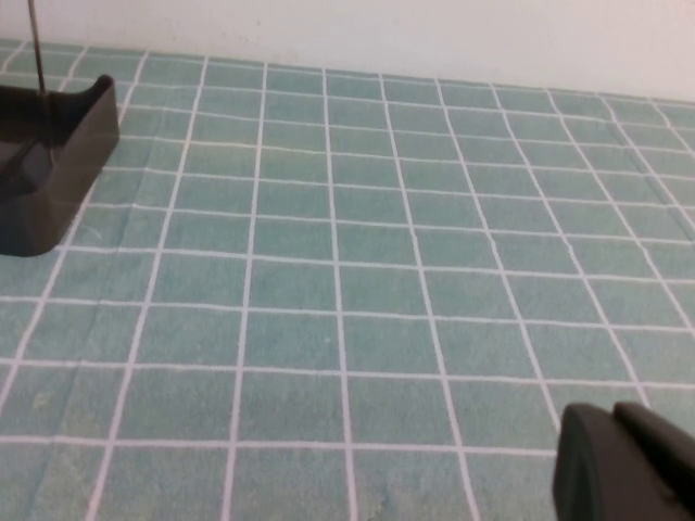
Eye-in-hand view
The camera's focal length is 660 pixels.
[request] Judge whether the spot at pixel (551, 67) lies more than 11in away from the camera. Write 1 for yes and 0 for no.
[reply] 1
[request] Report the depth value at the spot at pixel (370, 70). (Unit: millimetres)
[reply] Maybe 556mm.
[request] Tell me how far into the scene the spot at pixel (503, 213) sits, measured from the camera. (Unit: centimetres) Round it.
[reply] 42cm or so.
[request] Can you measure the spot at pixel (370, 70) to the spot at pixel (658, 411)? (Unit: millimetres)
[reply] Straight line: 361mm.
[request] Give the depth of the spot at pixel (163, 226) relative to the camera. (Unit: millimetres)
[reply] About 370mm.
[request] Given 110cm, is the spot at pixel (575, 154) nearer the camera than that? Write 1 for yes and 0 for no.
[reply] 1
